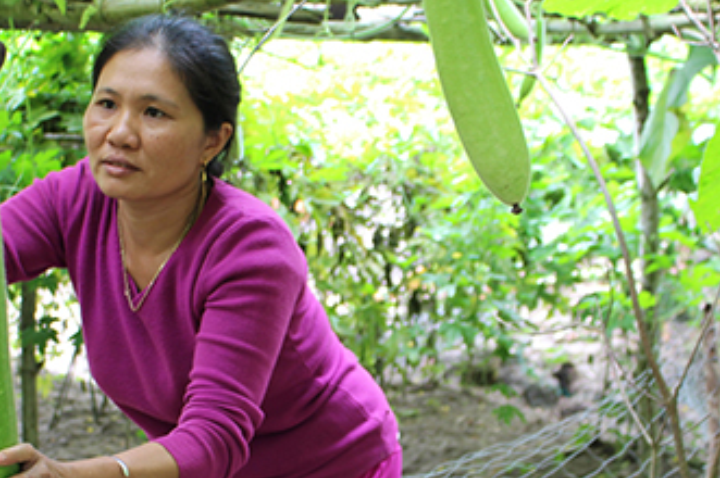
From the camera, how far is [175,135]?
1489mm

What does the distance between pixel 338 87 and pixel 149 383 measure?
2785mm

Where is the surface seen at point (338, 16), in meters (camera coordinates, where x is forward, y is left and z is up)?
(3.09, 0.07, 0.65)

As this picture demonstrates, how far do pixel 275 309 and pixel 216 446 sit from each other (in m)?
0.26

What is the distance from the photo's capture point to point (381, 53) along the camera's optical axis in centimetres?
536

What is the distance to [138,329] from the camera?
1588 mm

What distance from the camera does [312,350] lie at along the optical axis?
1.65 meters

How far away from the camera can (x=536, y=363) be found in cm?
548

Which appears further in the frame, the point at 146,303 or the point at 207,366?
the point at 146,303

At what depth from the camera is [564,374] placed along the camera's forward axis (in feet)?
16.6

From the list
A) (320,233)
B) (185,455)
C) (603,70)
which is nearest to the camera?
(185,455)

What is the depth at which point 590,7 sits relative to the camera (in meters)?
1.47

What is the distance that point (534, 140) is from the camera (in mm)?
4399

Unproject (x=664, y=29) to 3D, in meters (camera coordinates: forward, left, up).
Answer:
(2.96, -0.83, 0.57)

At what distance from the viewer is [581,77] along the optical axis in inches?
226

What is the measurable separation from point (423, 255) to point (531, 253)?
1.48 feet

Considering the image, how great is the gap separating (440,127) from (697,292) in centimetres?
140

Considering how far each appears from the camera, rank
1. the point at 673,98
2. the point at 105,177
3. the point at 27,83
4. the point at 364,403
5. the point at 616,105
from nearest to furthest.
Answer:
the point at 105,177
the point at 364,403
the point at 673,98
the point at 27,83
the point at 616,105

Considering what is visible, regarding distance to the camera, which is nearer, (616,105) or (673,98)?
(673,98)

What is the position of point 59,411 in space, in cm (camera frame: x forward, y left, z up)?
(433, 127, -73)

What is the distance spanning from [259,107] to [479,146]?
3.06 meters

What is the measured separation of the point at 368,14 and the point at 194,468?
2.03m

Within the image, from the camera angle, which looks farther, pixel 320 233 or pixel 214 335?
pixel 320 233
